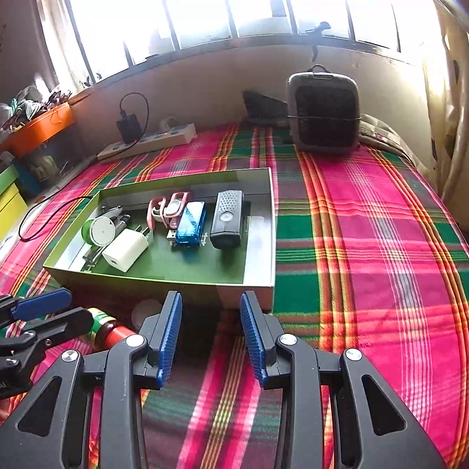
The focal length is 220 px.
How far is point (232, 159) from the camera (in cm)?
33.2
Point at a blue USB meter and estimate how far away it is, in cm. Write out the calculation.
Pixel: (189, 230)
Edges: (180, 221), (203, 225)
Apparent size = sqrt((203 - 180)^2 + (225 - 221)^2) = 23 px
True size: about 2.4 cm
Depth = focal length * true size / apparent size = 220 * 2.4 / 23 = 23.0 cm
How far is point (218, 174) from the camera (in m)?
0.25
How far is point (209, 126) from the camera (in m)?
0.51
